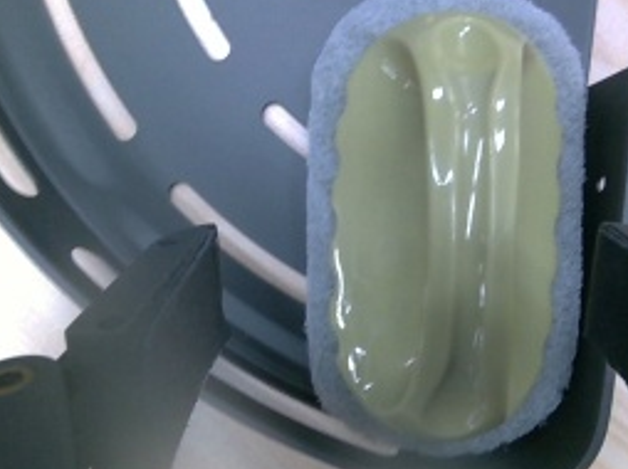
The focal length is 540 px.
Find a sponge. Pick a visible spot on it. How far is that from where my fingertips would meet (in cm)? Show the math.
Where the fingertips would meet: at (400, 255), depth: about 11.2 cm
Sponge: at (446, 225), depth: about 12.8 cm
Forward = object depth - fingertip depth = 12.8 - 11.2 = 1.6 cm
Right of the fingertips: about 1.2 cm
Down from the fingertips: about -0.6 cm
Straight-line distance = sqrt(forward^2 + right^2 + down^2) = sqrt(1.6^2 + 1.2^2 + (-0.6)^2) = 2.1 cm
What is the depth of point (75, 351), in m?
0.07
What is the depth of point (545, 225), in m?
0.14
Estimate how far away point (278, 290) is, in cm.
17.9
